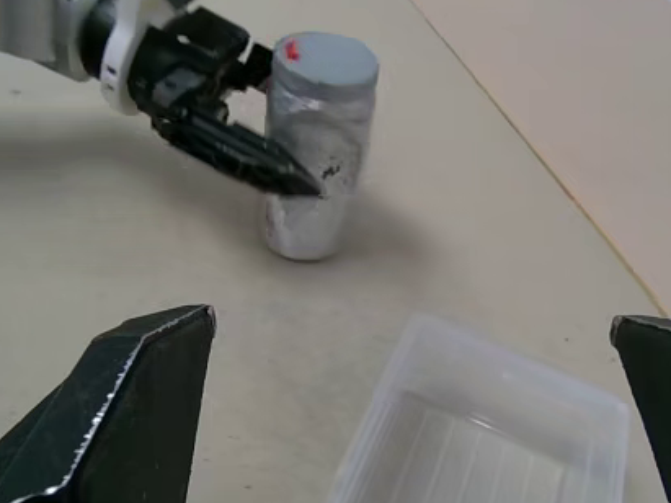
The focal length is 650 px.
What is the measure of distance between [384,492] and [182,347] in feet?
0.665

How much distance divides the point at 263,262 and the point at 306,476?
126 mm

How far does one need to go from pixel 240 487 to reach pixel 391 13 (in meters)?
0.507

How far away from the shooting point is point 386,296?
348 millimetres

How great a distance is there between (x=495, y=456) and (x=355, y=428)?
2.57 inches

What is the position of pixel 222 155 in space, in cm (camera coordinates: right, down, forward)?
(-5.3, -4.5, 30.6)

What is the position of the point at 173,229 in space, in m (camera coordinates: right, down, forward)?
(-0.089, -0.012, 0.359)

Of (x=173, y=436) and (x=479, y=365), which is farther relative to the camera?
(x=479, y=365)

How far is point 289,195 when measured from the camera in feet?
1.027

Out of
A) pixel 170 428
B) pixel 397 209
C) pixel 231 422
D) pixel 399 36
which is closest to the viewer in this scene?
pixel 170 428

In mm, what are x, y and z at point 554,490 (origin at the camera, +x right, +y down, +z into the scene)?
(97, 106, 280)

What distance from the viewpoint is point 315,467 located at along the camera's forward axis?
0.883 feet

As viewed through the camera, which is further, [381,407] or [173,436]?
[381,407]

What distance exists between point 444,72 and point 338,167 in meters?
0.283

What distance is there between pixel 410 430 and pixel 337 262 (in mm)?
109

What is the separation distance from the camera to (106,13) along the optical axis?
321 mm

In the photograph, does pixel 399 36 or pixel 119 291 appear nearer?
pixel 119 291

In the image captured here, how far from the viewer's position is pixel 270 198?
13.48 inches

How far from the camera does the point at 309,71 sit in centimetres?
29.2

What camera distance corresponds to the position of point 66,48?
13.03 inches

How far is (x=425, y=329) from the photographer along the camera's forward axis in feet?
1.098

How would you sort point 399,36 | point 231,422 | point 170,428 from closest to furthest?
point 170,428
point 231,422
point 399,36

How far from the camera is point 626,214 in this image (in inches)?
17.71
